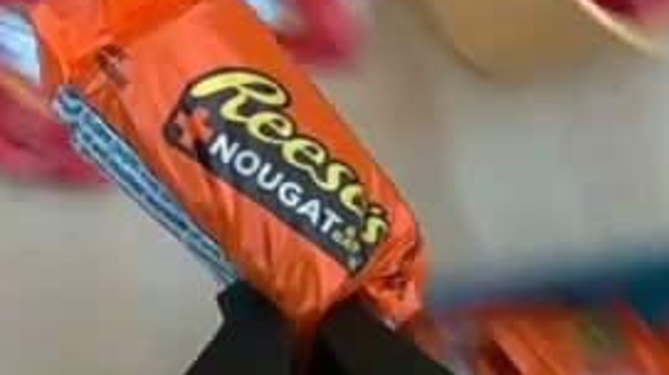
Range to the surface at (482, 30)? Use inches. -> 10.7 in
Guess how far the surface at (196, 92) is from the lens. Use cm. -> 10.1 cm
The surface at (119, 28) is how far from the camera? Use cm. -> 10.3 cm
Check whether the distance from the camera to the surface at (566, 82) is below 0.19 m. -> no
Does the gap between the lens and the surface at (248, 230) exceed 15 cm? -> no
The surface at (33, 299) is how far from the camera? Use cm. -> 23.2 cm
